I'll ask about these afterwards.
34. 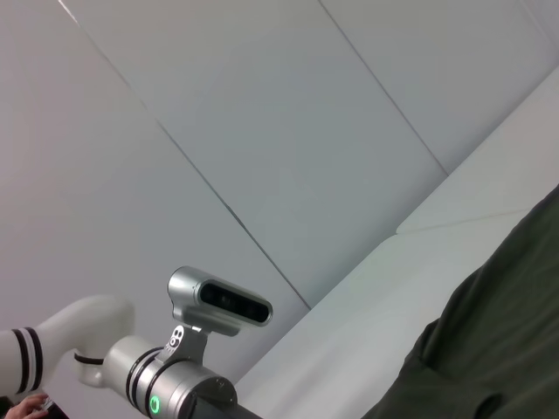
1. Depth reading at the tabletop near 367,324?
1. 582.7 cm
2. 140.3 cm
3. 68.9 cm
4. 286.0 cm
3.
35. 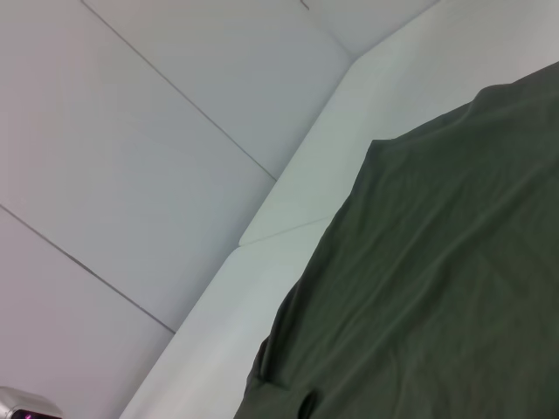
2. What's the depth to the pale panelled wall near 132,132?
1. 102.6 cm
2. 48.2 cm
1.
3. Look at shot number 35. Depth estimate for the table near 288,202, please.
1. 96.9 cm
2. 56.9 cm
1.
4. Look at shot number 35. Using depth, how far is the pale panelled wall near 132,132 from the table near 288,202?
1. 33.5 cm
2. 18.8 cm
1.
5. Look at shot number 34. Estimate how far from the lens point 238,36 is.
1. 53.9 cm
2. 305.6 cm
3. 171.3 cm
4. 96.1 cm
4.
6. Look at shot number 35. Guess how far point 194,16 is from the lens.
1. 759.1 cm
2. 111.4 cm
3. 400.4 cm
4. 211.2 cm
2.
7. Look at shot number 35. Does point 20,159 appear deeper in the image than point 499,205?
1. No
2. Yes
2.
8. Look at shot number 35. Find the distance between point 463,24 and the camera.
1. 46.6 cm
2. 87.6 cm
2.
